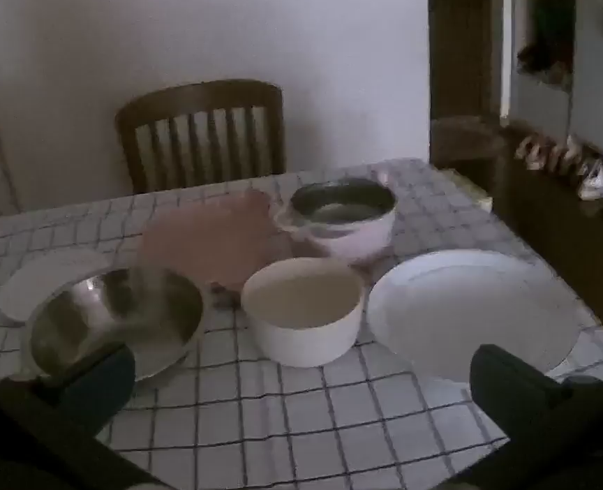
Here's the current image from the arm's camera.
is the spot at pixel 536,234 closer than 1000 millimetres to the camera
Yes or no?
no

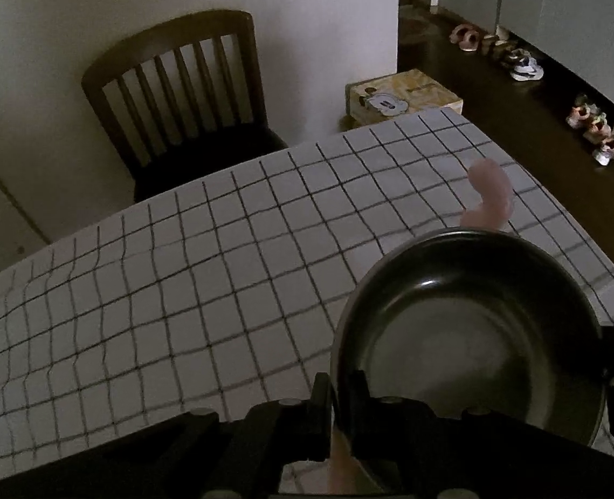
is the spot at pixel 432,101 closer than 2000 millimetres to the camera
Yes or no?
yes

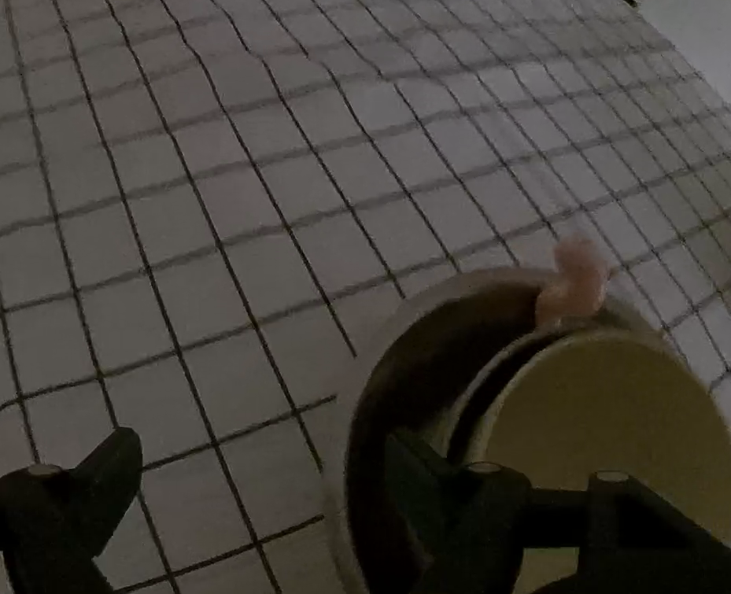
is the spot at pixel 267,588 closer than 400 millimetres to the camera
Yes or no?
yes

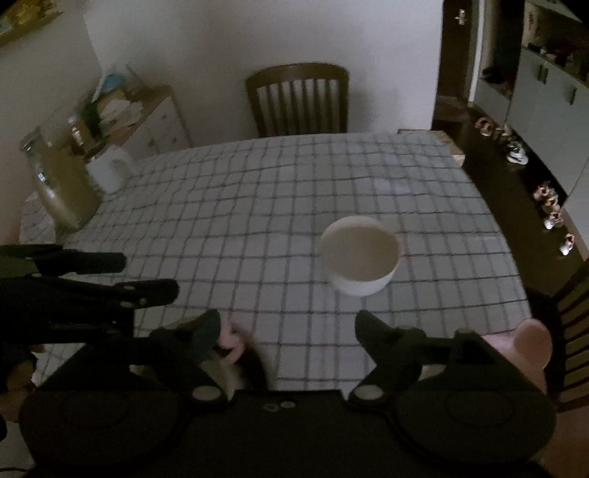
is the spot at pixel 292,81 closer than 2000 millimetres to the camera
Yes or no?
yes

